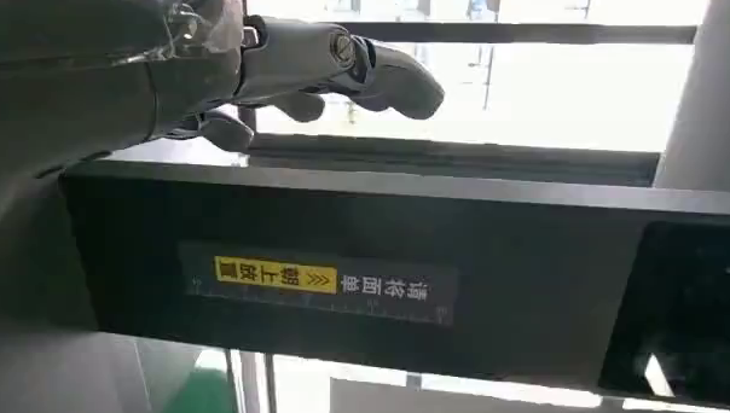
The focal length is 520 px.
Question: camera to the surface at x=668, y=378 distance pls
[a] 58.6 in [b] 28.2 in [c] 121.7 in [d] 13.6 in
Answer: d

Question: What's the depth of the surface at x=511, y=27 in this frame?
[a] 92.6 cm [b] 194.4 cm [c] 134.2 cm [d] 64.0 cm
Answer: b

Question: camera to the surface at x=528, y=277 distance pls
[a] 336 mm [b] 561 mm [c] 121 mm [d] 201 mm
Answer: a

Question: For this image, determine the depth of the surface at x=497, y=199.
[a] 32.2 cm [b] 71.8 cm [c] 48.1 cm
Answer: a

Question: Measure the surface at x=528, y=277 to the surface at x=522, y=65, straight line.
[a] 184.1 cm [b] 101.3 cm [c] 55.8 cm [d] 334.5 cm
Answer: a

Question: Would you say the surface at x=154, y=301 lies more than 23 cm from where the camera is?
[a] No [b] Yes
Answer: b

